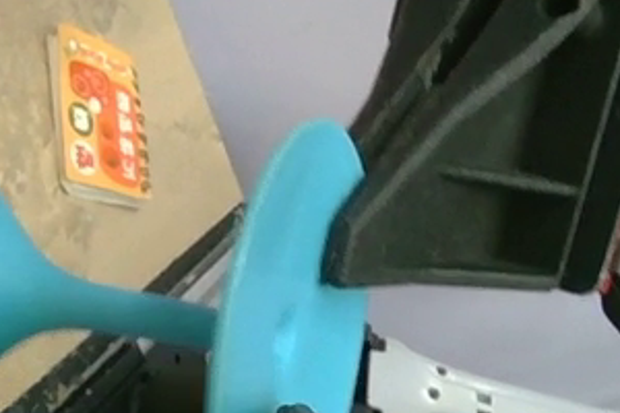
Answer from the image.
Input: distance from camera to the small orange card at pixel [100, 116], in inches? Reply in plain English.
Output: The small orange card at pixel [100, 116] appears at a camera distance of 22.7 inches.
